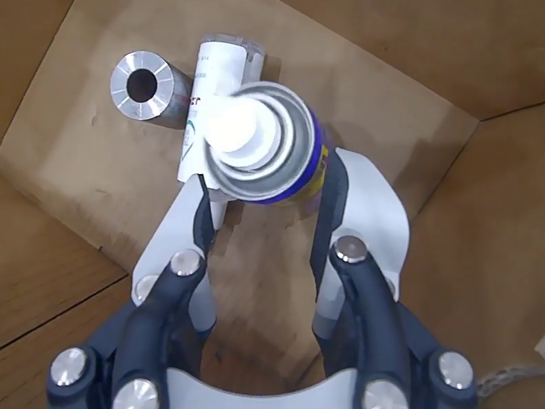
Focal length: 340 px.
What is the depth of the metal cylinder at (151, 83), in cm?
18.5
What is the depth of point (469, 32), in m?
0.13
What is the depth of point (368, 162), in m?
0.11
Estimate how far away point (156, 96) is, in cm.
18.2
